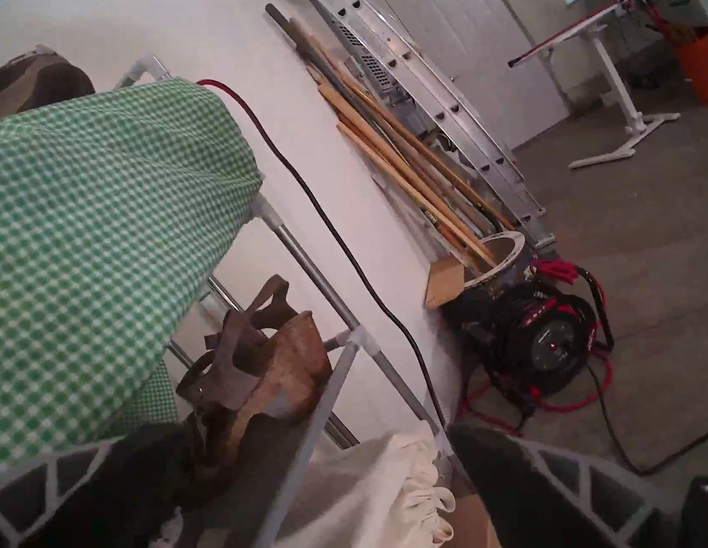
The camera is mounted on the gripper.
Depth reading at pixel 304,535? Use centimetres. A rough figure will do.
34
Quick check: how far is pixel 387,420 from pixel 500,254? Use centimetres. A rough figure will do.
85
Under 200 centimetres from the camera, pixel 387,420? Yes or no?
Yes
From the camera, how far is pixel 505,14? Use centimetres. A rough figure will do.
335
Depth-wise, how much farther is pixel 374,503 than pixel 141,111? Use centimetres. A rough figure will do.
5
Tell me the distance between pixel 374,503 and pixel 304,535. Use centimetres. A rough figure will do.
8
